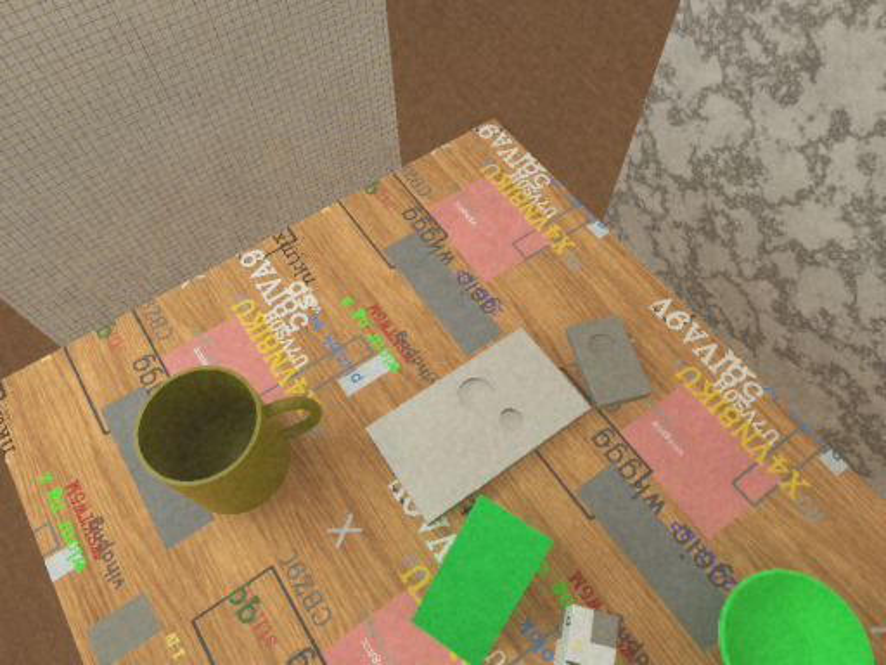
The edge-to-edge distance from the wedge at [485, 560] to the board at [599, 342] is 5 inches.
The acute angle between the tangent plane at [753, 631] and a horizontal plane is 0°.
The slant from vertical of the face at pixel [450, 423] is 90°.
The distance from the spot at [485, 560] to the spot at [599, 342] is 9 inches.
